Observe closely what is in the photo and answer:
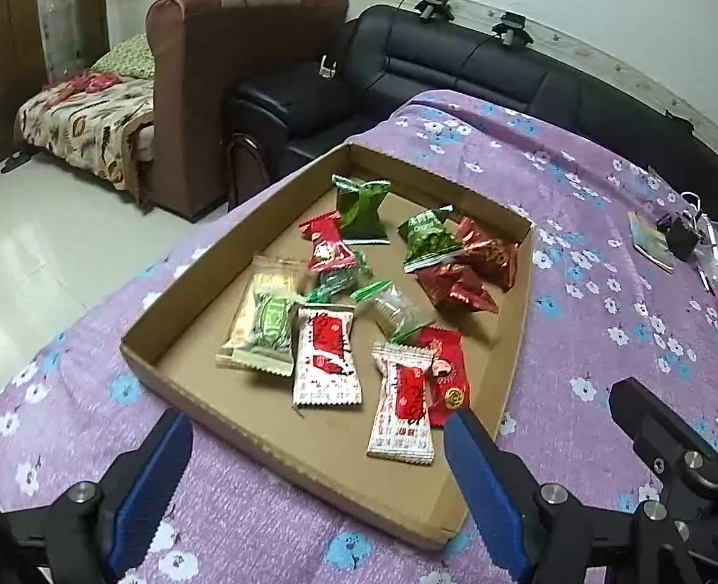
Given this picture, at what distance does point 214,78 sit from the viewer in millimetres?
1130

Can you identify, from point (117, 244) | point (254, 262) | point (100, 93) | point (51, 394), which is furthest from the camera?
point (100, 93)

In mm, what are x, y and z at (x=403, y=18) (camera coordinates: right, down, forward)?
(219, -1142, 1332)

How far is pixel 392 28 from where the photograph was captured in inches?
52.76

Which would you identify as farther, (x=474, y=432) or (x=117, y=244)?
(x=117, y=244)

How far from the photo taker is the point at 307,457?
19.9 centimetres

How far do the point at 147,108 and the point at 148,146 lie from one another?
24.4 cm

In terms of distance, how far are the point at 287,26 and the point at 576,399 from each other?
1.553 meters

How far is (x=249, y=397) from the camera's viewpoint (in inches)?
8.55

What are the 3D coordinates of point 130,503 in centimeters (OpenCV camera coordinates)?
(-4.6, 4.4, 6.2)

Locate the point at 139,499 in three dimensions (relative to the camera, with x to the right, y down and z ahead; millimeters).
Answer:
(-47, 45, 66)

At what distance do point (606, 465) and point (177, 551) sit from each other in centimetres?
28.7

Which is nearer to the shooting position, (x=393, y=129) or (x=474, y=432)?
(x=474, y=432)

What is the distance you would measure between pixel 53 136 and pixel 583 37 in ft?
8.491

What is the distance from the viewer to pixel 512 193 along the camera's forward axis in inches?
18.51

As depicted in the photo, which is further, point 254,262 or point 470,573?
point 254,262

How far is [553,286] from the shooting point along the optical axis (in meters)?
0.354

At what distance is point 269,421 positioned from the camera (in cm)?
21.0

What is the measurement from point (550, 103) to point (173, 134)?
1.388 m

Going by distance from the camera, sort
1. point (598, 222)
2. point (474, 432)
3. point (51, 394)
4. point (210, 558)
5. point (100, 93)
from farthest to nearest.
point (100, 93) > point (598, 222) > point (51, 394) > point (210, 558) > point (474, 432)

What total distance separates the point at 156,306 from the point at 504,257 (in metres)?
0.269

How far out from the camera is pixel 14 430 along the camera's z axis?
0.158 m

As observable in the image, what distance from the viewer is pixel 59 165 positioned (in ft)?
5.626
